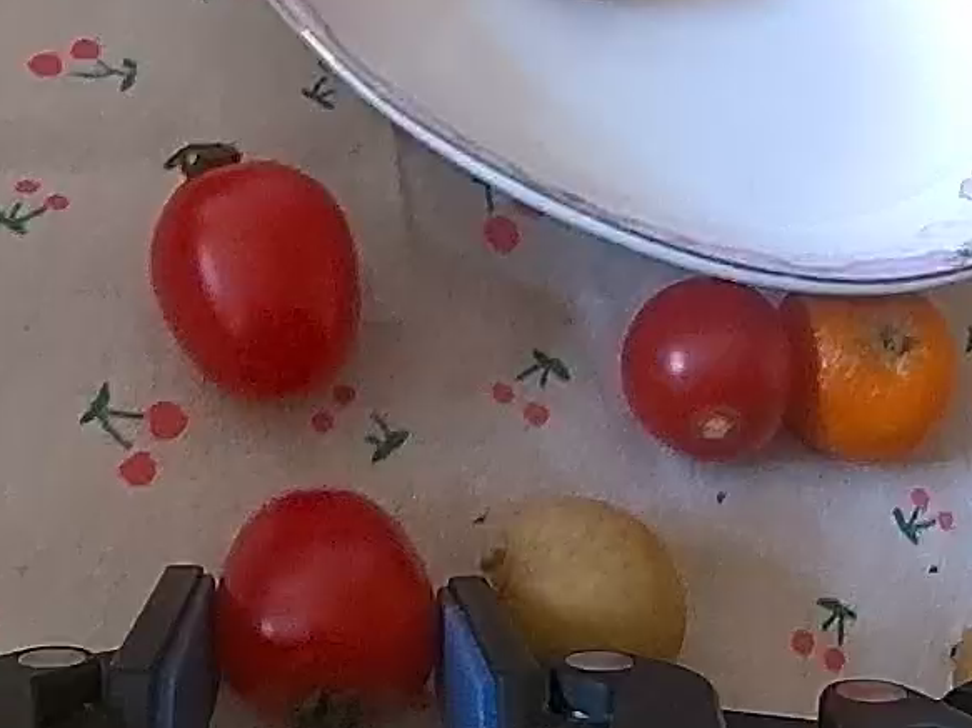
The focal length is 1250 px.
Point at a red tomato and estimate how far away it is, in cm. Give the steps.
Location: (324, 600)
Opposite edges: (319, 488), (331, 701)
Size in pixels = √((331 − 319)² + (701 − 488)²) = 213 px
Actual size ≈ 2.6 cm
Depth = focal length × actual size / size in pixels = 1250 × 2.6 / 213 = 15.3 cm
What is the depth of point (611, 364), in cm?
20.4
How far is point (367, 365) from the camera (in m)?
0.197
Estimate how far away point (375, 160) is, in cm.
21.7
